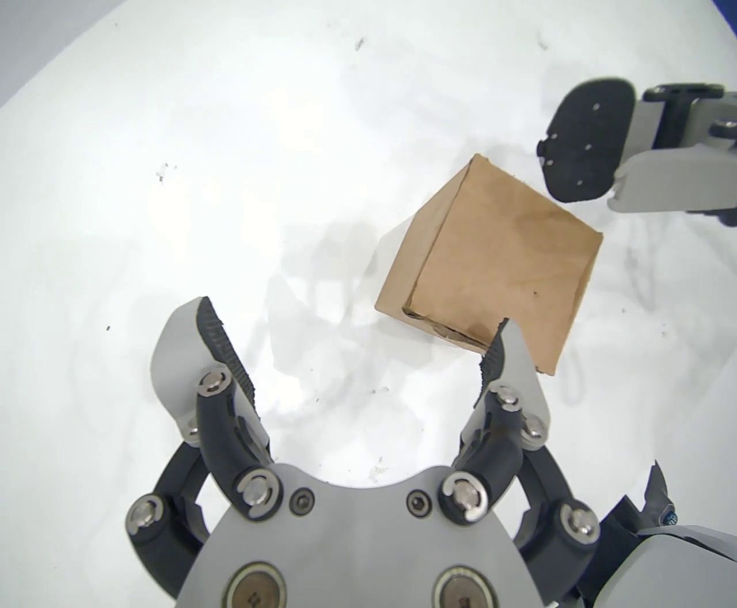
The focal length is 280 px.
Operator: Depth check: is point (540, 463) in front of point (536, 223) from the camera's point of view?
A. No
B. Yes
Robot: B. Yes
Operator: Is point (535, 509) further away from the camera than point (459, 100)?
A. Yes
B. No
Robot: B. No
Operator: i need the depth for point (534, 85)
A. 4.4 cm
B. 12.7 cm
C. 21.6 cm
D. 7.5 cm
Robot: C. 21.6 cm
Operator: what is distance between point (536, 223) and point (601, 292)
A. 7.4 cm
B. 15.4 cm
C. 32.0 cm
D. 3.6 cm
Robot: B. 15.4 cm
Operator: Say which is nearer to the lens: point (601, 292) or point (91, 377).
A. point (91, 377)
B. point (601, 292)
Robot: A. point (91, 377)
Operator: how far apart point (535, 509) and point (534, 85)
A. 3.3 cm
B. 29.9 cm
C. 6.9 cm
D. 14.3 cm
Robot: B. 29.9 cm
